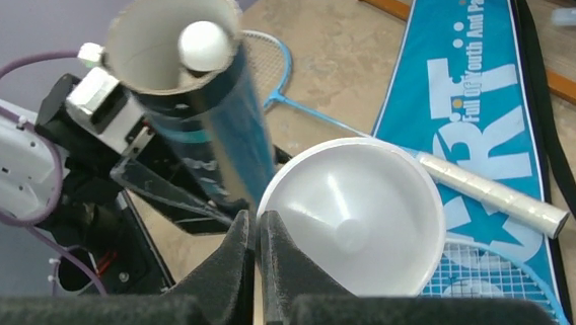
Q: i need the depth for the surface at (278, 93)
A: 69.0 cm
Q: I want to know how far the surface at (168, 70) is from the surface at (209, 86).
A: 3.8 cm
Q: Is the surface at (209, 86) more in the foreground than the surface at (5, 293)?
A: yes
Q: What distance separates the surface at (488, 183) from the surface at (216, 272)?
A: 45.9 cm
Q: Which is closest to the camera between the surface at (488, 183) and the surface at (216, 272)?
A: the surface at (216, 272)
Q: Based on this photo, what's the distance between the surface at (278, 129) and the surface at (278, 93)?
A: 6.1 cm
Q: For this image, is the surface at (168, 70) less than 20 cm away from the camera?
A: no
